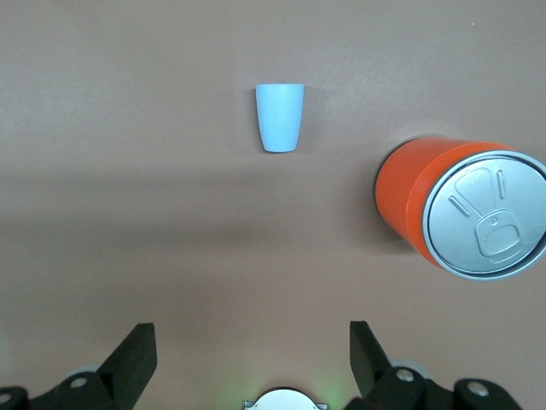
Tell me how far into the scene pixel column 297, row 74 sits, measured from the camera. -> 556 millimeters
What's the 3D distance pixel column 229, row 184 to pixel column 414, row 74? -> 367 millimeters
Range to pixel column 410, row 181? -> 443 millimeters
